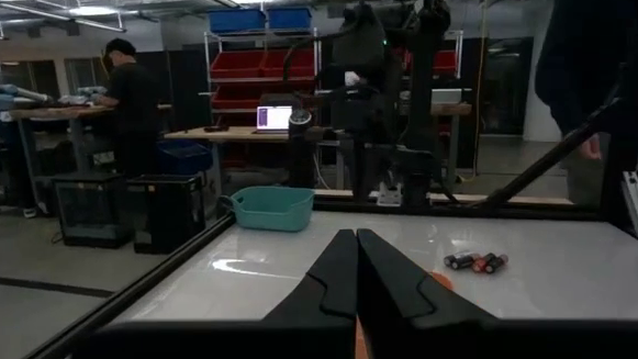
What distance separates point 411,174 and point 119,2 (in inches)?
192.52

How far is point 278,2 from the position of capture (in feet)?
13.936

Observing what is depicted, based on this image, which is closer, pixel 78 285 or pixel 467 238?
pixel 467 238

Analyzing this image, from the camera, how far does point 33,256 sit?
8.155 ft

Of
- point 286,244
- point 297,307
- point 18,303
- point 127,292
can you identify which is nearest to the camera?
point 297,307

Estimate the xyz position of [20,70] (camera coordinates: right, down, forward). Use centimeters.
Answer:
(-355.6, -129.4, 422.6)

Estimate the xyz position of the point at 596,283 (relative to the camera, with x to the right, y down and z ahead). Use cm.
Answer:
(36.5, 13.7, 45.8)

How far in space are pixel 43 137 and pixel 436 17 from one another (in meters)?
3.933

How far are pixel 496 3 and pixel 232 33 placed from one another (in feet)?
10.551

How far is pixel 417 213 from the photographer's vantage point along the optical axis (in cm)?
73.3

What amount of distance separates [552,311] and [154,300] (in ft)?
1.572

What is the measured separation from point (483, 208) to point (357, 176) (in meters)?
0.373

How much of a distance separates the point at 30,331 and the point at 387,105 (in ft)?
6.806

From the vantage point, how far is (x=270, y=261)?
21.40 inches

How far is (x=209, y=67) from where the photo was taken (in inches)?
154.05

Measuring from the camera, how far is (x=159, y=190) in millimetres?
2382

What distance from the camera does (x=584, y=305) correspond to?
1.347 feet

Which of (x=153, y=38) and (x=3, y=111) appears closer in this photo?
(x=3, y=111)

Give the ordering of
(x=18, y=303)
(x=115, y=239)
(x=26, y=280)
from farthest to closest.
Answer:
(x=115, y=239) > (x=26, y=280) > (x=18, y=303)

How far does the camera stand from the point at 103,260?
2.383 metres

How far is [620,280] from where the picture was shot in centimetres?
46.3

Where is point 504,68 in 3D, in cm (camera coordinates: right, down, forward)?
(233.7, -139.7, 445.3)

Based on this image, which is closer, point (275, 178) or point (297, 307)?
point (297, 307)
